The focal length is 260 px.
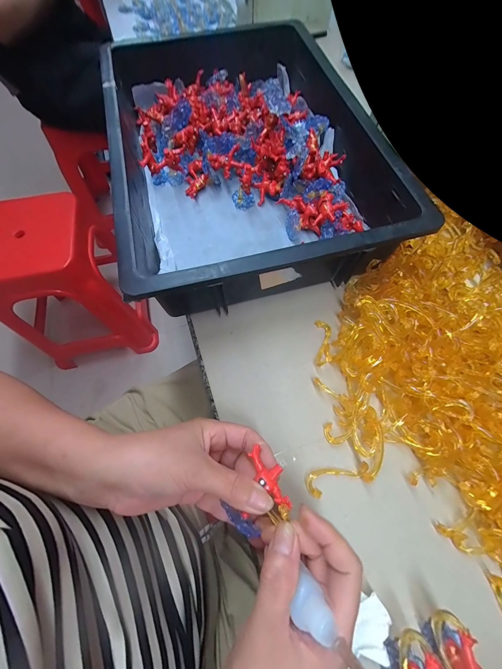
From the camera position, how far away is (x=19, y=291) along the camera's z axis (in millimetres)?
705

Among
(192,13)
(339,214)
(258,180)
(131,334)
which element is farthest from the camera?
(131,334)

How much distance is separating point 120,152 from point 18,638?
0.39 metres

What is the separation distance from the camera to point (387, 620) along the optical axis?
207 millimetres

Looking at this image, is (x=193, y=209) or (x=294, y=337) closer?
(x=294, y=337)

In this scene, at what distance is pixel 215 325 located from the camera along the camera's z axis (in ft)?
1.03

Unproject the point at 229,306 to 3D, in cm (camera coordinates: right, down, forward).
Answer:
(-2.6, -3.4, 31.8)

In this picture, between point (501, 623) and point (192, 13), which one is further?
point (192, 13)

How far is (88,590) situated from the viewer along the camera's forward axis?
0.589 ft

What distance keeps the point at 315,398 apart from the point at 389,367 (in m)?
0.08

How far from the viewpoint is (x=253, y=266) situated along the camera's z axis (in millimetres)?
233

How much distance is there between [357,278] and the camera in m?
0.32

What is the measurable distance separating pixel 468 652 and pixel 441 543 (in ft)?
0.22

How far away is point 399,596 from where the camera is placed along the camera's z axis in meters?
0.22

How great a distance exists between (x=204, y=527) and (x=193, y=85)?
2.140ft

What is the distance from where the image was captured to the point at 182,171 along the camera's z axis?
0.39 m

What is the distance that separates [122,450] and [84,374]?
109.3cm

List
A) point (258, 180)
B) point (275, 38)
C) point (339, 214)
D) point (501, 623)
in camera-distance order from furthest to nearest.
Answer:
point (275, 38)
point (258, 180)
point (339, 214)
point (501, 623)

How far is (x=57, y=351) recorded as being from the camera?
3.337ft

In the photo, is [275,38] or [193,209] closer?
[193,209]

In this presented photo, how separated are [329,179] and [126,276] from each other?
0.27 m

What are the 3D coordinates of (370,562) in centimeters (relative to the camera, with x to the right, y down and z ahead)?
(10.4, 19.8, 23.0)

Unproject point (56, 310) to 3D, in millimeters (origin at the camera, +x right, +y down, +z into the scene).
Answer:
(-871, -105, 1182)
